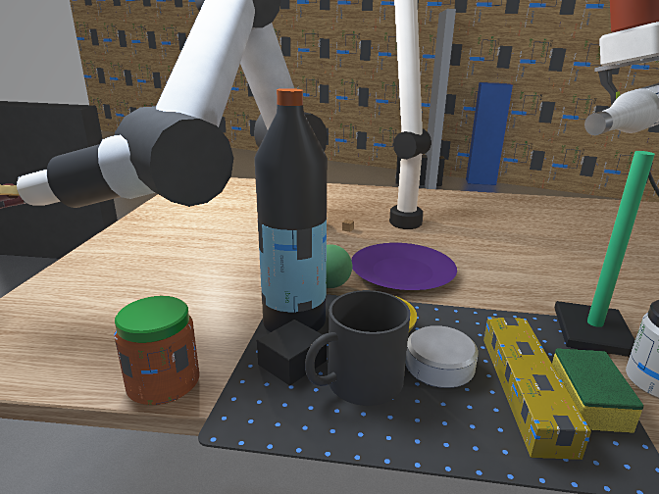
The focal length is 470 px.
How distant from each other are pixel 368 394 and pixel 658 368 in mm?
331

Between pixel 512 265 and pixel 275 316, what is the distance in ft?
1.53

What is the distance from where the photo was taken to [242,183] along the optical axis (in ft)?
4.18

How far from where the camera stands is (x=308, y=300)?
2.009 ft

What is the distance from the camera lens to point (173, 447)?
1.32 meters

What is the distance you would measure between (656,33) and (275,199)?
1.806 ft

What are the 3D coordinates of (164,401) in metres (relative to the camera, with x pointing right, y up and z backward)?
(-0.177, -0.166, -0.513)

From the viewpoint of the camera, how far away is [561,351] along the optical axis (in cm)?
54.2

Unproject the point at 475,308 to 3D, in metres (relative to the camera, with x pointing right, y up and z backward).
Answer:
(0.221, -0.093, -0.700)

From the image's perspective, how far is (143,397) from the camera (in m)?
0.51

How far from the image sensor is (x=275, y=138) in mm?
540

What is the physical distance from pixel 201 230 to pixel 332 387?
1.793ft

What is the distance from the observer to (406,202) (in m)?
0.98

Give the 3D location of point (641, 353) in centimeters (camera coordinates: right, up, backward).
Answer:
(36.4, -12.4, -52.9)

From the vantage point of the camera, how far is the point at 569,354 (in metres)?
0.54

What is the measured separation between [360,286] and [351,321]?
200 millimetres

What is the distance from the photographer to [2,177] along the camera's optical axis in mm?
2241

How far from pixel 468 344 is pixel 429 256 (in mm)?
306
